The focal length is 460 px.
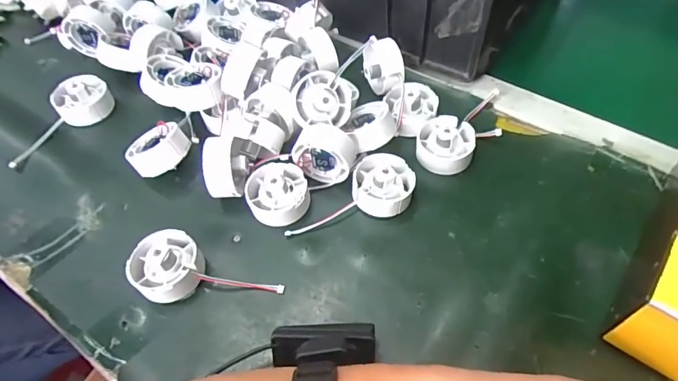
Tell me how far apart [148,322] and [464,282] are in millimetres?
250

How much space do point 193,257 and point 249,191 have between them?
3.02 inches

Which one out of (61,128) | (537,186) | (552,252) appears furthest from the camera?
(61,128)

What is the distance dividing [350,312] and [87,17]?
1.477 feet

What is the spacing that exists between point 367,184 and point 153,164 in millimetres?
200

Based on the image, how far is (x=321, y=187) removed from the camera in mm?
432

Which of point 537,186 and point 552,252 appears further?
point 537,186

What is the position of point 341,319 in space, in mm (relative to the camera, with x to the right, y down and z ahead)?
(2, 100, 353)

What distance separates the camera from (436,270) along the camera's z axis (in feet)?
1.22

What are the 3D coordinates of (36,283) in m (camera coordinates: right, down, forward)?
(-0.261, 0.081, 0.403)

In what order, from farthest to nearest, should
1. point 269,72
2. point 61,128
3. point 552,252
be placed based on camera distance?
point 61,128 > point 269,72 > point 552,252

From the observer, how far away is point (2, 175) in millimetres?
491

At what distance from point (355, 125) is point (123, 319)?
0.26 metres

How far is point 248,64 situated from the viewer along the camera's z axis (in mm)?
438

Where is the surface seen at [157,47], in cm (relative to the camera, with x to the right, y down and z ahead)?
(-19.8, -15.6, 50.7)

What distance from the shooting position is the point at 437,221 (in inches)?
16.01

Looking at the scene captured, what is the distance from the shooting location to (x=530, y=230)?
38.9 cm

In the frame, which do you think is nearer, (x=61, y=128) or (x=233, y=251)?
(x=233, y=251)

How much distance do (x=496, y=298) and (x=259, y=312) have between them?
0.19m

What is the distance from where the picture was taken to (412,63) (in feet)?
1.68

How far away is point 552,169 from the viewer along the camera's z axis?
1.384ft

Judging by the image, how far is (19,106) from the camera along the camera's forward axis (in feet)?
1.81

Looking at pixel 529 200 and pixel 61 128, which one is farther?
pixel 61 128
